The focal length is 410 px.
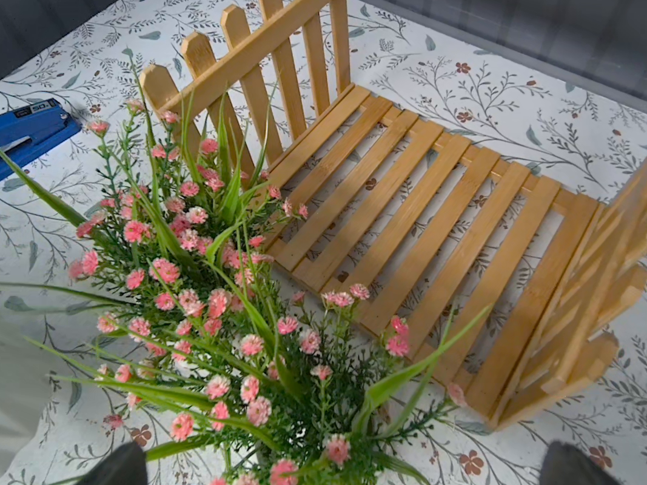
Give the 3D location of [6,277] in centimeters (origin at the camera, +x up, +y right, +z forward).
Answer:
(-3.1, -30.2, 41.7)

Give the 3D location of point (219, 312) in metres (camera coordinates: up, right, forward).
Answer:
(-0.030, -0.047, 0.194)

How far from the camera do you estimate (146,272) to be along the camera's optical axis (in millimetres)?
221

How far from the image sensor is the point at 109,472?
0.085 m

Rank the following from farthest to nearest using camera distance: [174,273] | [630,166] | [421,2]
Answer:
[421,2] → [630,166] → [174,273]

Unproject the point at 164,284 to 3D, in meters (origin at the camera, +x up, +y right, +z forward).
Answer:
(-0.019, -0.079, 0.214)

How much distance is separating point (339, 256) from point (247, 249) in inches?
5.76

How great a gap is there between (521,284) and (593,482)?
0.949 feet

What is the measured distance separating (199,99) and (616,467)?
0.388 metres

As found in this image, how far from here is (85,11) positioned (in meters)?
0.661

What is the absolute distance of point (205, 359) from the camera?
0.641 feet

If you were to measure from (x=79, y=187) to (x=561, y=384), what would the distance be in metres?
0.481

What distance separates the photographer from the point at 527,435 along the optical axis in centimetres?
29.2

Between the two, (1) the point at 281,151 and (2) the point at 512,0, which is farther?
(2) the point at 512,0

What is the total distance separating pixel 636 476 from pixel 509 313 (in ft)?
0.430

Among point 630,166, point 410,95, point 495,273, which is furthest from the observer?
point 410,95

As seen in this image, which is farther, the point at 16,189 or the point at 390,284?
the point at 16,189

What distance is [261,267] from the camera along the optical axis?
22.2 centimetres

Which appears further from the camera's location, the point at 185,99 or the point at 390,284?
the point at 390,284

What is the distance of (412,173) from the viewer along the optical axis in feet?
1.359

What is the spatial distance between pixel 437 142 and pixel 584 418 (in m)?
0.263

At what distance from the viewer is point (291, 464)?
164mm

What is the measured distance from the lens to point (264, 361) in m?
0.190
